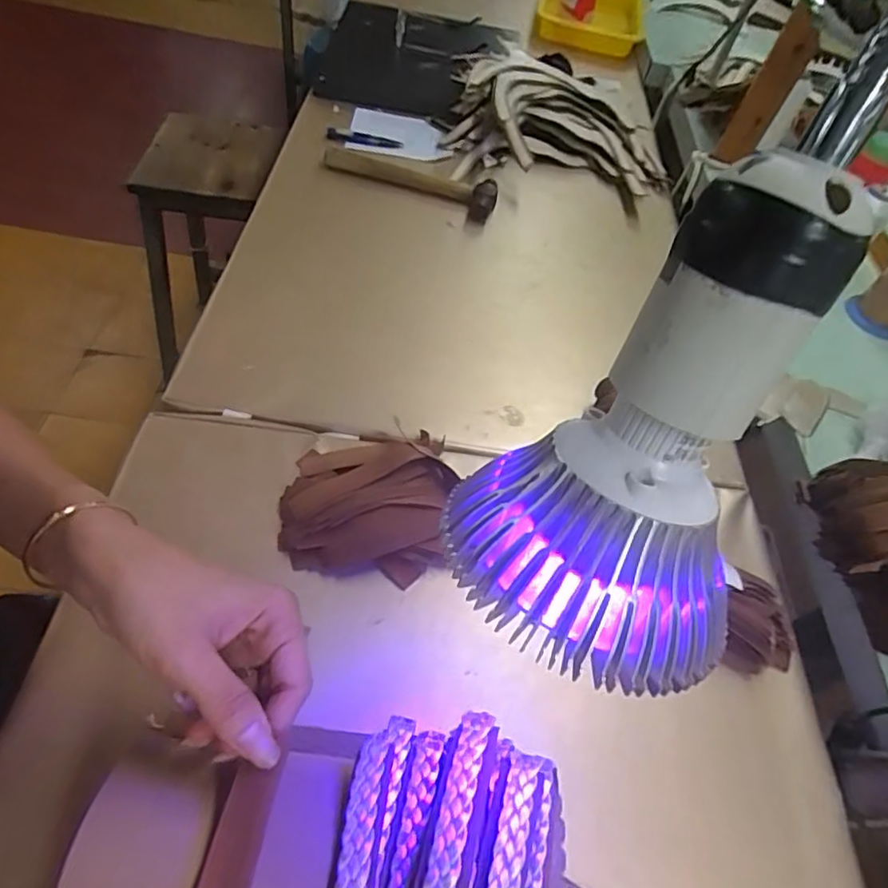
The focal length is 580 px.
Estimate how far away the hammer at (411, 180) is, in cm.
72.6
